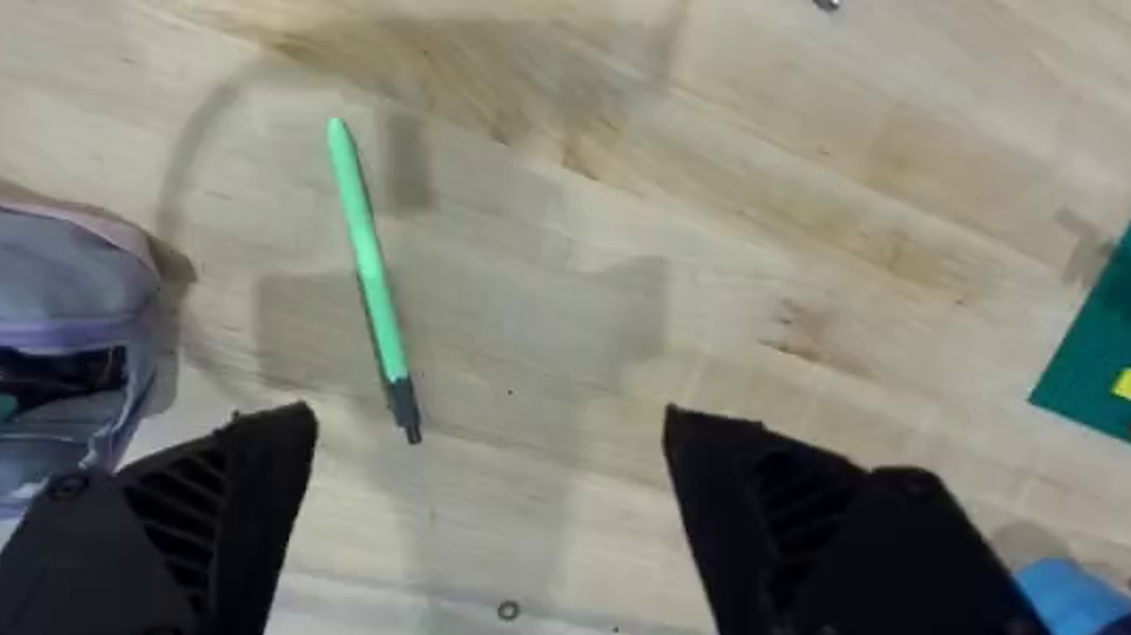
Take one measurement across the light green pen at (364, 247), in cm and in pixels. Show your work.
Actual size ≈ 14.8 cm
Endpoints: (334, 118), (412, 444)
Size in the image = √((412 - 334)² + (444 - 118)²) = 335 px
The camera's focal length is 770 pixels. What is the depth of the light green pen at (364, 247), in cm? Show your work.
Depth = focal length · actual size / size in the image = 770 · 14.8 / 335 = 34.0 cm
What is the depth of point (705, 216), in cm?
36.6
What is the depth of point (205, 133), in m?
0.31
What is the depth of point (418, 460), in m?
0.37
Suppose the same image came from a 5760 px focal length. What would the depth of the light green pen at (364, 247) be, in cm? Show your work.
Depth = focal length · actual size / size in the image = 5760 · 14.8 / 335 = 254.5 cm
